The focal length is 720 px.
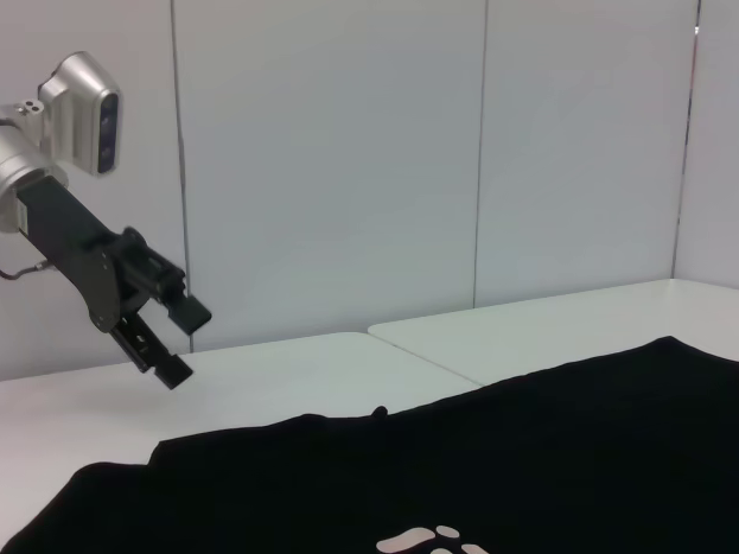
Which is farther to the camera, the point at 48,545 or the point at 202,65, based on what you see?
the point at 202,65

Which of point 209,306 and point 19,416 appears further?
point 209,306

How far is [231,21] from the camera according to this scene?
0.764 m

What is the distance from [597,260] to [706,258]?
18.3 cm

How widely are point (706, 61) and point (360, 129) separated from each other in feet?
1.924

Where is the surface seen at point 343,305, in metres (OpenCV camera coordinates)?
(-0.033, 0.036, 0.896)

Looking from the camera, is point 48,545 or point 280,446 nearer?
point 48,545

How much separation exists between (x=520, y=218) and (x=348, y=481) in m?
0.613

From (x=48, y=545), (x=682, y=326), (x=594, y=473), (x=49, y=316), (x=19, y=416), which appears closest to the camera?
(x=48, y=545)

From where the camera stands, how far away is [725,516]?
1.465 feet

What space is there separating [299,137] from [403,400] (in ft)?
1.128

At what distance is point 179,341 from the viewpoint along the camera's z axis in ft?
2.614

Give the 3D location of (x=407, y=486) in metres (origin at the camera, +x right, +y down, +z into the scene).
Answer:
(0.025, 0.139, 0.476)

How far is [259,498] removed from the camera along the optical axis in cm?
45.6

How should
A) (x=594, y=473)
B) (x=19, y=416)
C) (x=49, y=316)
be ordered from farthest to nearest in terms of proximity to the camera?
1. (x=49, y=316)
2. (x=19, y=416)
3. (x=594, y=473)

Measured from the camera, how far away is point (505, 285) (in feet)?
3.345

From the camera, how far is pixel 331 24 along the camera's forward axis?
2.682 feet

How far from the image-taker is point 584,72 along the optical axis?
1.009 meters

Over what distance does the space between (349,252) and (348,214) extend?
4.7cm

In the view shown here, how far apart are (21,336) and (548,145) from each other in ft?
2.304

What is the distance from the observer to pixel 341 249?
2.886 feet

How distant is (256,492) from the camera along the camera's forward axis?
463 mm

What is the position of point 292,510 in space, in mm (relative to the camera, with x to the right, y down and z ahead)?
(-47, 144, 443)
